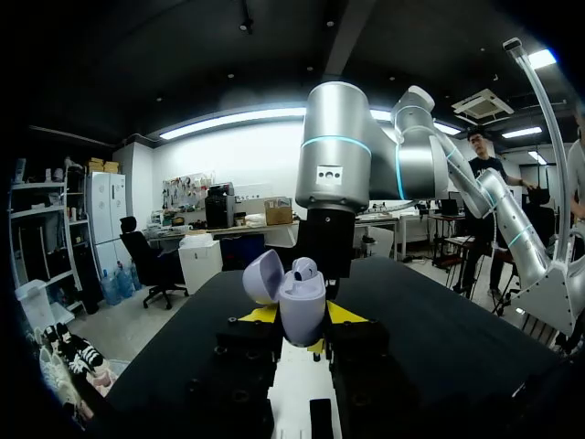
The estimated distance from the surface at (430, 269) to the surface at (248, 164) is 11 feet.
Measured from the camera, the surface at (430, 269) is 8 feet away.
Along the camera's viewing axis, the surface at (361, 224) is 7 feet out.
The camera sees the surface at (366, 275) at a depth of 2 feet.
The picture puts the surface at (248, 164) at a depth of 10 feet.
